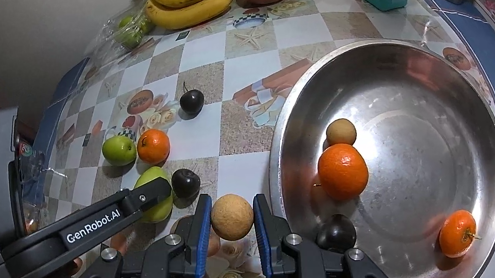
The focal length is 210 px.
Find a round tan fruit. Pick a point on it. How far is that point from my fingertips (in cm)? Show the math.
Where the fingertips would meet: pixel (231, 204), depth ≈ 12.9 cm
Round tan fruit: pixel (231, 217), depth ≈ 10.4 cm
Forward = object depth − fingertip depth = 10.4 − 12.9 = -2.5 cm
Right of the fingertips ≈ 0.0 cm
Down from the fingertips ≈ 0.0 cm
Distance = √(forward² + right² + down²) = √((-2.5)² + 0.0² + 0.0²) = 2.5 cm
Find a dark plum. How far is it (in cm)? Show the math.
Position in the image: (185, 183)
Opposite edges: (186, 168), (186, 198)
Apparent size = 198 − 168 = 30 px
Real size ≈ 2.7 cm
Distance = focal length × real size / apparent size = 210 × 2.7 / 30 = 18.9 cm
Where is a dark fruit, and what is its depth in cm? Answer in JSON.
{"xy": [336, 233], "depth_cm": 11.6}
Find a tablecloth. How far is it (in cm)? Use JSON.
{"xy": [299, 24], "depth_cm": 22.3}
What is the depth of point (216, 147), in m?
0.20
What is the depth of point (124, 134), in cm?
26.5
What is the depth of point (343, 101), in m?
0.17
